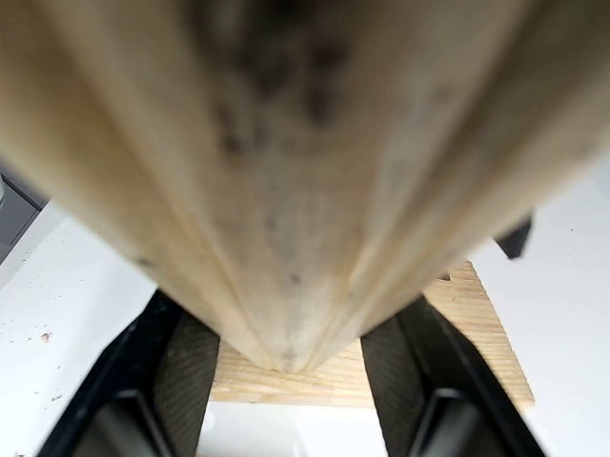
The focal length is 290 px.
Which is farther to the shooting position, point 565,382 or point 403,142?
point 565,382

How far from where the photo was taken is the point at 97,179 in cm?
4.1

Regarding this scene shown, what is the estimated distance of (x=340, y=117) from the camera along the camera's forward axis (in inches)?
1.38

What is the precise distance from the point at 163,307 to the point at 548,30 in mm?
81

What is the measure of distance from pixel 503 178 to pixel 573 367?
0.302m

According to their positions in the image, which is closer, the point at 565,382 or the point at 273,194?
the point at 273,194

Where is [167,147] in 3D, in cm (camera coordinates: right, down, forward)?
(-1.7, -1.3, 3.8)

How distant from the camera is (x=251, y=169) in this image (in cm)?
3.8

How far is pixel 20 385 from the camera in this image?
17.6cm

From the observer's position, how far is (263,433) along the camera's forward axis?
6.93 inches

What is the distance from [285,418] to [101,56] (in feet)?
0.658

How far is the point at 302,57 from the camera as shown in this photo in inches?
1.29

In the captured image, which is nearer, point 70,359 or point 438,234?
point 438,234

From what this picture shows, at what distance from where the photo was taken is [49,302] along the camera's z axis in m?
0.209

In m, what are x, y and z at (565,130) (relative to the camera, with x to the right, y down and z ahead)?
(0.038, -0.016, 0.041)

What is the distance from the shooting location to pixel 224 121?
36 mm

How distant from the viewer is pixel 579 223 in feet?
1.177

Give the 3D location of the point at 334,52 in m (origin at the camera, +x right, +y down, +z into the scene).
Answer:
(0.004, -0.022, 0.033)

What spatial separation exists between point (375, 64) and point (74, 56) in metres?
0.037

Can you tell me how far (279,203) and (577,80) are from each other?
1.67 inches

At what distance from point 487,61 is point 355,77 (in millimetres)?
16
